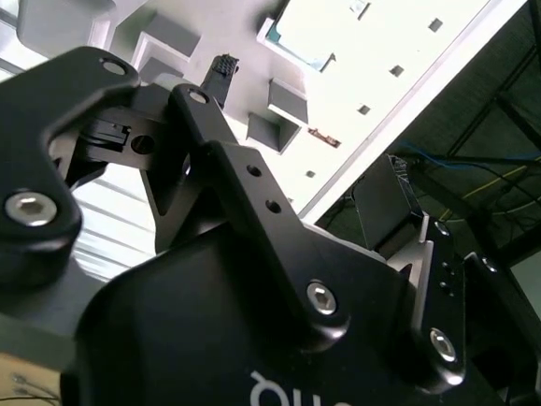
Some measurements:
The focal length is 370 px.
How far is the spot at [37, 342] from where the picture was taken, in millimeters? It's about 57 mm away.
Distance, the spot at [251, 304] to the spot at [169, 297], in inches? Around 0.6 in.
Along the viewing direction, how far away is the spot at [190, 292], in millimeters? The spot at [190, 292] sits about 67 mm away.
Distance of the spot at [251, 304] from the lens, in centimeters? Estimated at 7.1 cm.
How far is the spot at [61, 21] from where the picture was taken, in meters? That's 0.136 m.
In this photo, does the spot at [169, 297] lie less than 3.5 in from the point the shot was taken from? Yes.
